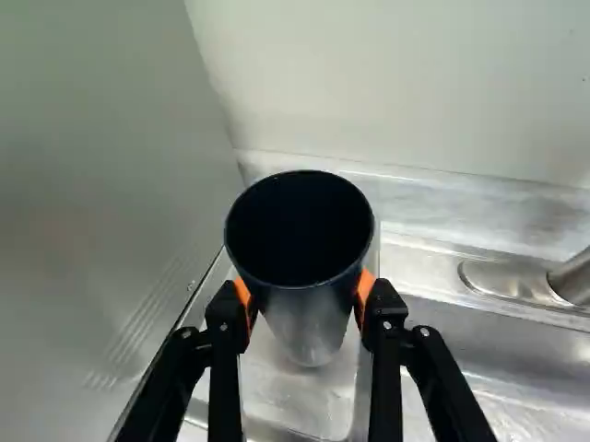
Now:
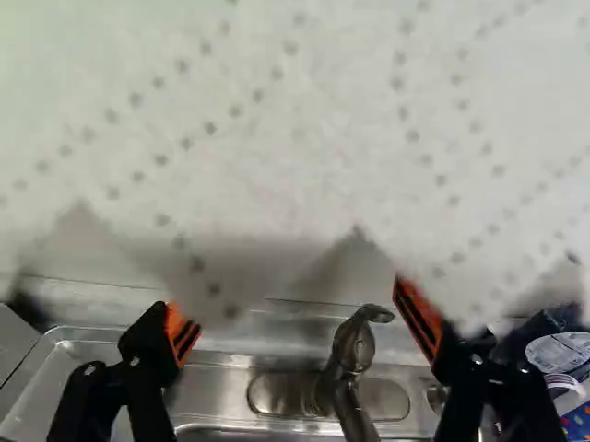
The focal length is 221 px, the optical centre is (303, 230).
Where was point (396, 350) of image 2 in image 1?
out of view
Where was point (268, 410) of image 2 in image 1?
[494, 291]
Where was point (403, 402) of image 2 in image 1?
out of view
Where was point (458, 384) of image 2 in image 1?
on the gripper
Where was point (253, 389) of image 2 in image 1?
[465, 271]
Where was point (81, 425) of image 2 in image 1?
on the gripper
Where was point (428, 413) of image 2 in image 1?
out of view
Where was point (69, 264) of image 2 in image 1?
[283, 129]
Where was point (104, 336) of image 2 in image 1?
hidden
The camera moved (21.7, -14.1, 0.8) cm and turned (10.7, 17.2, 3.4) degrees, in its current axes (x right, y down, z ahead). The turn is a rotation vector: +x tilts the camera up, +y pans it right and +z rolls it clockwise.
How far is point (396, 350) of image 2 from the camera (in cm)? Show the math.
Same point in image 1: out of view, so can't triangulate
Depth by eye ≈ 41.3 cm
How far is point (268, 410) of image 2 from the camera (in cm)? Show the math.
Same point in image 1: (494, 291)
Lens distortion: small
With the camera's turn undone = (494, 291) rotated by (-10.7, -17.2, -3.4) degrees = (411, 314)
Shift in x = 411 - 268 = 143 px
Pixels from centre = 411 - 303 = 108 px
Depth = (focal length · move right - pixels from centre · move ahead) / shift = (221 · 21.7 - 108 · 0.8) / 143 = (4795.7 - 86.4) / 143 = 4709.3 / 143 = 32.9 cm
